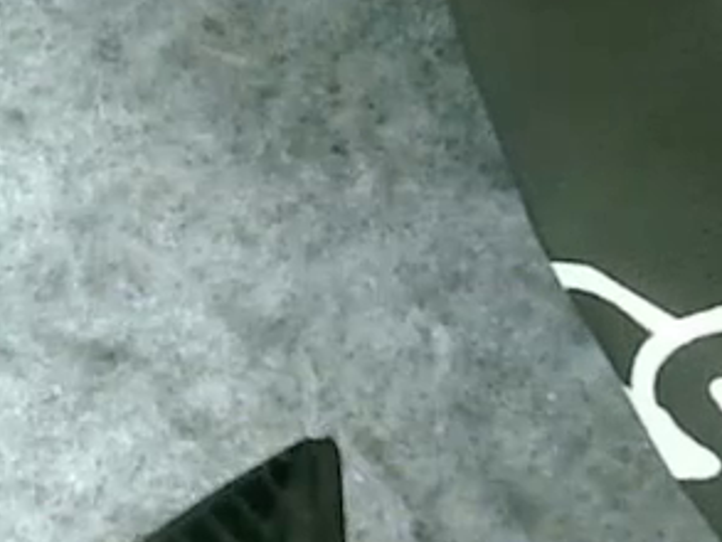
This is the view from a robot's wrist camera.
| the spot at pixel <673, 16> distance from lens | 0.14 metres |
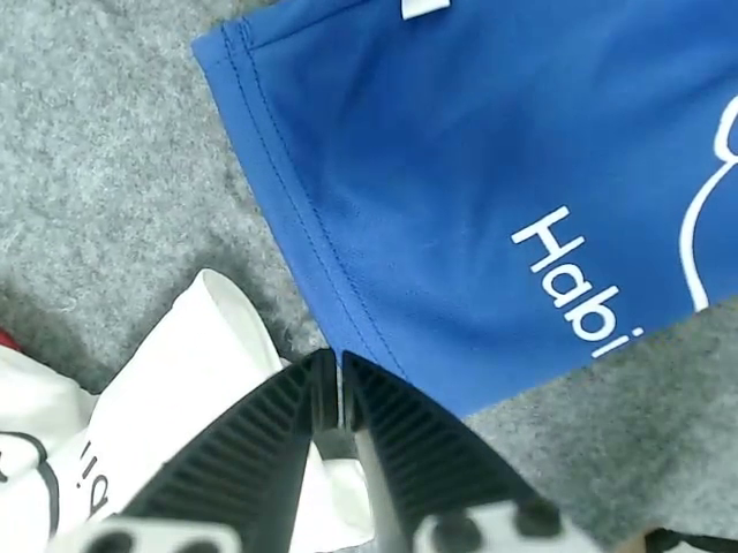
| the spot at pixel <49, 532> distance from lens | 0.18 metres |
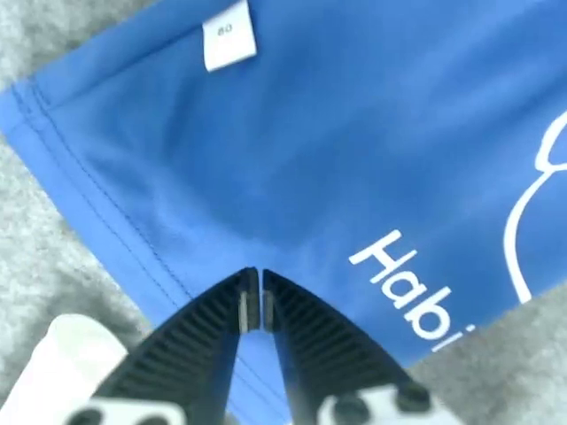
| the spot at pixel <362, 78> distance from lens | 0.12 metres |
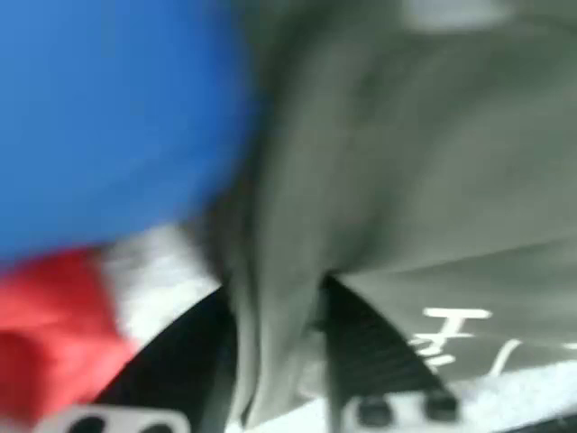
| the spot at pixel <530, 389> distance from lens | 0.21 metres |
